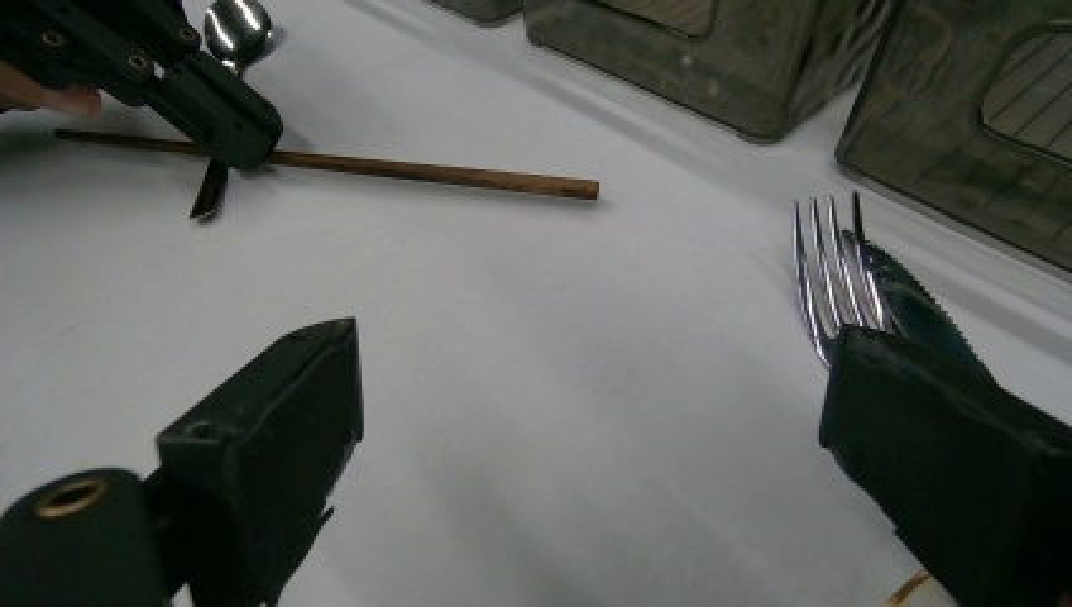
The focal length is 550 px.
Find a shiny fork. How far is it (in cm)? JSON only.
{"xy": [835, 282], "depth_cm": 16.6}
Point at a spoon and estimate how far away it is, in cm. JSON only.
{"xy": [228, 39], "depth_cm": 29.8}
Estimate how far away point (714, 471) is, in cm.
13.4
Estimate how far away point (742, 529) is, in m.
0.125
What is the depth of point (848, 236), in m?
0.177
